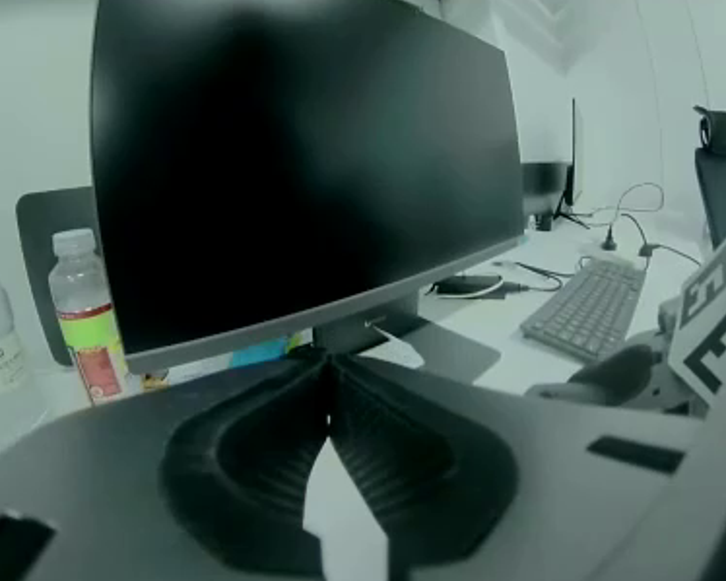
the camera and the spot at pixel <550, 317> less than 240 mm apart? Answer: no
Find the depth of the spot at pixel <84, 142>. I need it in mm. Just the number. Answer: 374
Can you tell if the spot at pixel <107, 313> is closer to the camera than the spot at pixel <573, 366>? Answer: yes
